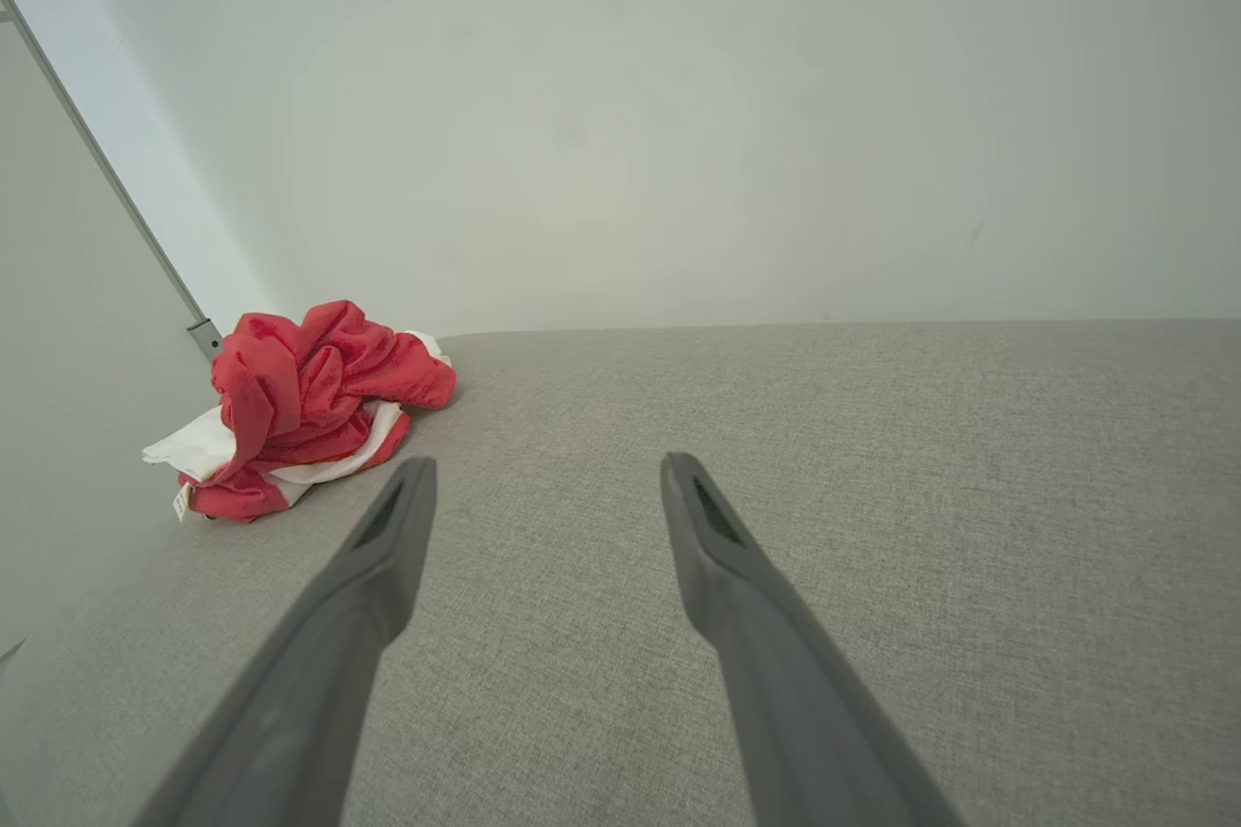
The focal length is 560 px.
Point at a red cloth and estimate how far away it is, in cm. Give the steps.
Pixel: (294, 375)
Endpoints: (242, 316), (335, 459)
Apparent size = √((335 - 242)² + (459 - 316)²) = 171 px
Physical size ≈ 10.9 cm
Distance from the camera = focal length · physical size / apparent size = 560 · 10.9 / 171 = 35.7 cm
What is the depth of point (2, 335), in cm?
82.2
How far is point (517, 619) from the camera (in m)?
0.23
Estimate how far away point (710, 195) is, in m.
0.55
